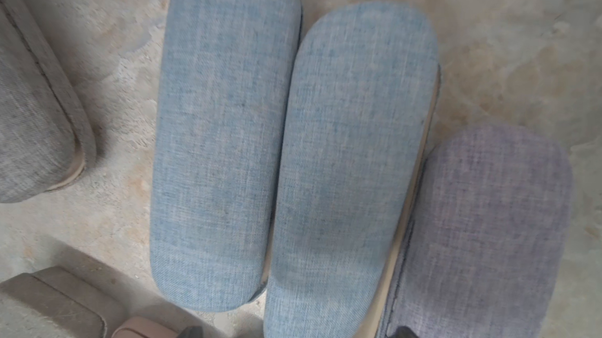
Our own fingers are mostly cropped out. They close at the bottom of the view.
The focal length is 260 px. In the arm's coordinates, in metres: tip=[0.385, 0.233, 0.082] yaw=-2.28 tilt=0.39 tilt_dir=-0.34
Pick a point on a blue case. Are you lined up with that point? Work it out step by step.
Blue case: pixel (223, 132)
Spot straight below the gripper: (306, 294)
Offset right in the picture ≈ -0.037 m
Offset up in the picture ≈ 0.070 m
Picture right, in the arm's axes = (cos(yaw), sin(yaw)) = (cos(-2.28), sin(-2.28)) = (-0.651, -0.759)
Picture up, in the arm's axes = (-sin(yaw), cos(yaw)) = (0.759, -0.651)
Move = offset right × picture right + offset up × picture up = -0.037 × (-0.651, -0.759) + 0.070 × (0.759, -0.651) = (0.077, -0.017) m
Goal = tip + move = (0.385, 0.233) + (0.077, -0.017) = (0.462, 0.216) m
Distance to move = √(0.077² + (-0.017)²) = 0.079 m
Lined up (within 0.02 m)? 0.079 ≥ 0.02, so no
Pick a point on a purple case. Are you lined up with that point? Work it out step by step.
Purple case: pixel (480, 255)
Spot straight below the gripper: (306, 294)
Offset right in the picture ≈ 0.072 m
Offset up in the picture ≈ 0.022 m
Picture right, in the arm's axes = (cos(yaw), sin(yaw)) = (cos(-2.28), sin(-2.28)) = (-0.651, -0.759)
Picture up, in the arm's axes = (-sin(yaw), cos(yaw)) = (0.759, -0.651)
Move = offset right × picture right + offset up × picture up = 0.072 × (-0.651, -0.759) + 0.022 × (0.759, -0.651) = (-0.030, -0.069) m
Goal = tip + move = (0.385, 0.233) + (-0.030, -0.069) = (0.355, 0.164) m
Distance to move = √((-0.030)² + (-0.069)²) = 0.075 m
Lined up (within 0.02 m)? 0.075 ≥ 0.02, so no
